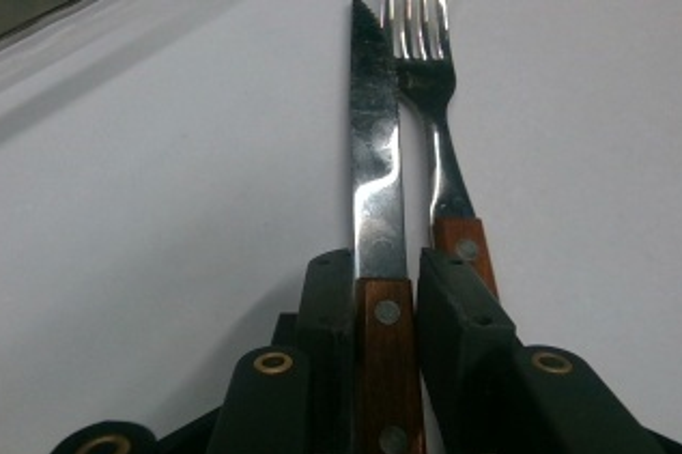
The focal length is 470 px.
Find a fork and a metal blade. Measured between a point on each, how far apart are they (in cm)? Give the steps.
Fork: at (461, 233), depth ≈ 10.5 cm
Metal blade: at (371, 104), depth ≈ 14.0 cm
Offset in the image plane ≈ 4.4 cm
Depth offset = 14.0 − 10.5 = 3.5 cm
Distance = √(offset in the image plane² + depth offset²) = √(4.4² + 3.5²) = 5.6 cm
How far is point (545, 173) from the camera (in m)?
0.144
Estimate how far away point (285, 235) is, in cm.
12.5
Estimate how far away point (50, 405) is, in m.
0.101
